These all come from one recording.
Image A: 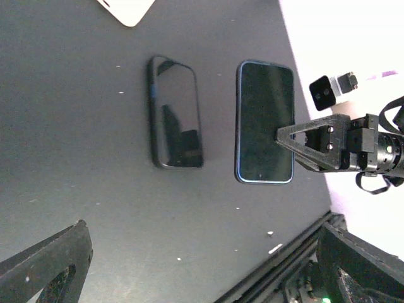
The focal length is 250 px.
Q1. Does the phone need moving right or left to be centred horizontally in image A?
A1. left

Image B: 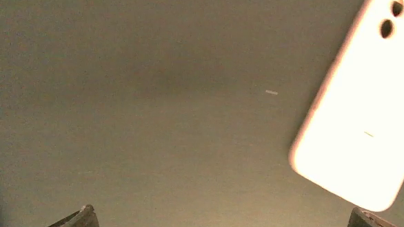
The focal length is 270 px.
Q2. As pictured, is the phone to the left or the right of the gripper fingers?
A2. right

